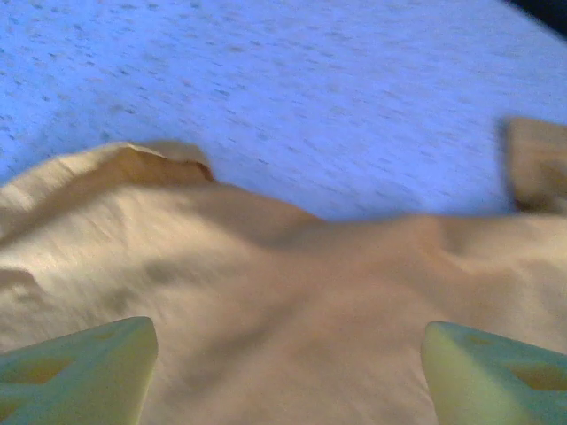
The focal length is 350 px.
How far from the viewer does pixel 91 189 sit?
0.602ft

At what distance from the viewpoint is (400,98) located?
0.256 metres

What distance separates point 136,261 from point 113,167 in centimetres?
5.3

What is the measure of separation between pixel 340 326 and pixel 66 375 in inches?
6.95

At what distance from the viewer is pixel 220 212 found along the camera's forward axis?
197 mm

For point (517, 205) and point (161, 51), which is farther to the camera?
point (517, 205)

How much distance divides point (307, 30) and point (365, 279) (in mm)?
176

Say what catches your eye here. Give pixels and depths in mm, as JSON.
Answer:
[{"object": "fabric", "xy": [293, 282], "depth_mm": 208}]

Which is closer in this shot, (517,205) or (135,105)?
(135,105)

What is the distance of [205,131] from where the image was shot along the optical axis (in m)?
0.217

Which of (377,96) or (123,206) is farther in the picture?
(377,96)

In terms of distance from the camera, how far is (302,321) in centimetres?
20.9

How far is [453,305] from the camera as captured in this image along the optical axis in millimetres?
248

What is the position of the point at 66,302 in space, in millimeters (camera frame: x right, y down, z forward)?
(-113, 47, 178)

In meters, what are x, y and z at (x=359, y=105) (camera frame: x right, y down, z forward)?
(0.054, -0.076, 0.247)

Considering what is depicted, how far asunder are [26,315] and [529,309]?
339mm

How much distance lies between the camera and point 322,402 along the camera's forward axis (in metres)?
0.211

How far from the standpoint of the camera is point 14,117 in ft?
0.625
